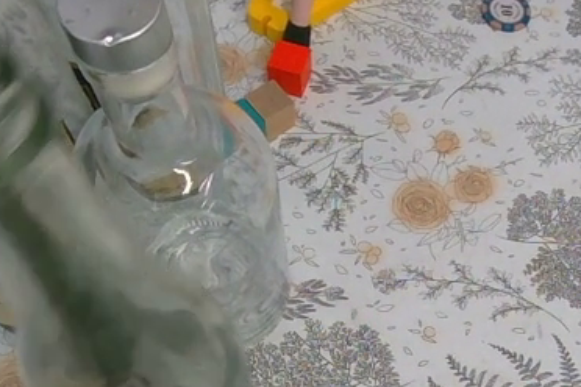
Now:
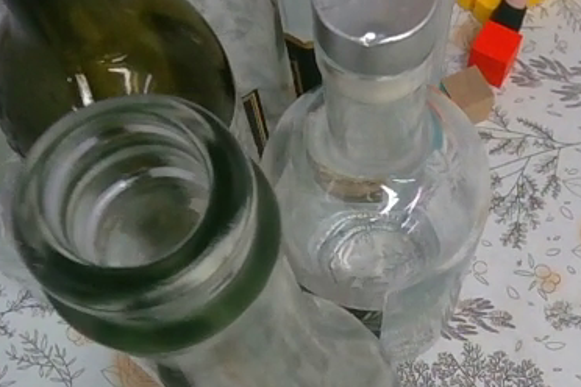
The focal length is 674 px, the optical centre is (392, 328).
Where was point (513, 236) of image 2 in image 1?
[333, 221]
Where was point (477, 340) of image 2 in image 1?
[316, 316]
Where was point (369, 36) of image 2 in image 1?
[108, 38]
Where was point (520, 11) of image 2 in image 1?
[306, 29]
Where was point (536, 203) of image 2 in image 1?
[349, 190]
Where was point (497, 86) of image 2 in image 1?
[297, 96]
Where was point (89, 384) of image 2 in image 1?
out of view
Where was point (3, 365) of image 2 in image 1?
out of view
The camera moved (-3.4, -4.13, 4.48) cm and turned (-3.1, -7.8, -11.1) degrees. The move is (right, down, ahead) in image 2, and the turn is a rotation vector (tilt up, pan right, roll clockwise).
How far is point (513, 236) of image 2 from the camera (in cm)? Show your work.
Match in image 1: (333, 221)
Lens distortion: small
Without the rotation = (333, 221) rotated by (3.1, 7.8, 11.1) degrees = (450, 183)
Parallax in x = 450 - 513 = -63 px
Pixels from centre = 450 - 392 = 58 px
Depth = (focal length * move right - pixels from centre * move ahead) / parallax = (674 * (-3.4) - 58 * 4.48) / (-63) = (-2291.6 - 259.84) / (-63) = -2551.44 / (-63) = 40.5 cm
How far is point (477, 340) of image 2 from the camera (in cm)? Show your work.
Match in image 1: (316, 316)
Lens distortion: small
Without the rotation = (316, 316) rotated by (3.1, 7.8, 11.1) degrees = (415, 274)
Parallax in y = 274 - 340 = -66 px
Pixels from centre = 274 - 328 = -54 px
Depth = (focal length * move down - pixels from centre * move ahead) / parallax = (674 * (-4.13) - (-54) * 4.48) / (-66) = (-2783.62 - (-241.92)) / (-66) = -2541.7 / (-66) = 38.5 cm
